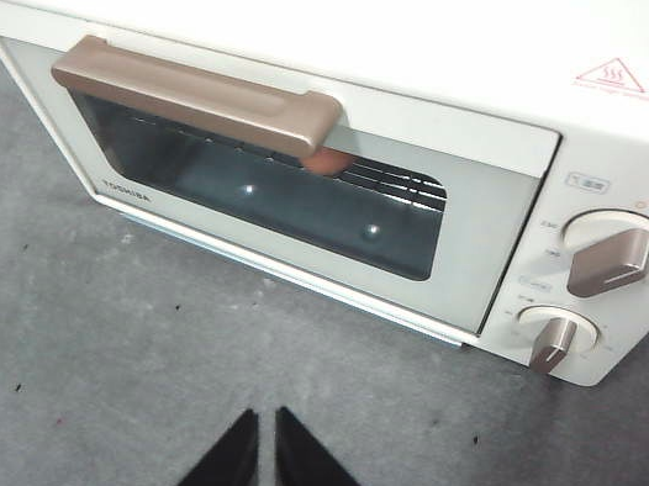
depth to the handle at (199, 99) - 23.2 cm
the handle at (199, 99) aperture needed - 2.6 cm
